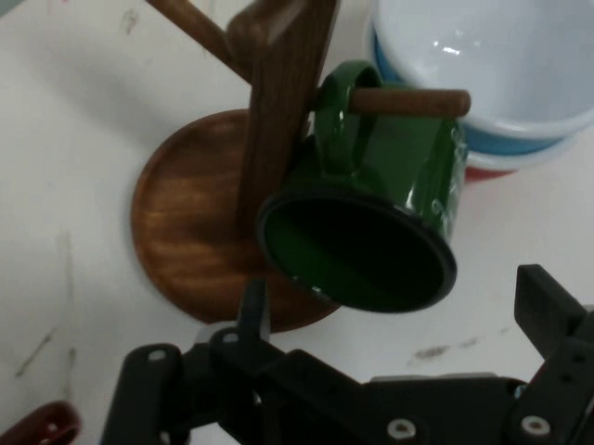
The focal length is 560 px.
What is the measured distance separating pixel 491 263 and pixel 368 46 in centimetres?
14.8

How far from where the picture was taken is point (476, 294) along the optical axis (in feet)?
1.072

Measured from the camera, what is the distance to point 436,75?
36.9cm

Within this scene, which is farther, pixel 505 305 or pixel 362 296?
pixel 505 305

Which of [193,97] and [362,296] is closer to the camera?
[362,296]

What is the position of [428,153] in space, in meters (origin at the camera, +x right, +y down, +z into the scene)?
(0.050, -0.026, 0.217)

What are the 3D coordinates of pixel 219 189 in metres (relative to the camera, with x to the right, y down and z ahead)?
(-0.042, -0.017, 0.300)

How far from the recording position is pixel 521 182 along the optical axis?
36.3 centimetres

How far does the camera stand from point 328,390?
0.107m

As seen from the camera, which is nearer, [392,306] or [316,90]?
[316,90]

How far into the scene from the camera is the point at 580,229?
35.7cm

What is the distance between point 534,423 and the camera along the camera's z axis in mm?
94

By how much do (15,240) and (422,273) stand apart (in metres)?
0.204

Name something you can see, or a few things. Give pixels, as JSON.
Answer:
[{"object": "green mug", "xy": [390, 218]}]

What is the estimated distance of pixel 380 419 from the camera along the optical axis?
9.7cm

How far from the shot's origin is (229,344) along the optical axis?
0.438 feet

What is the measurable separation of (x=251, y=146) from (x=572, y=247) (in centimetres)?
23.2

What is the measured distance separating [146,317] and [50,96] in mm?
142
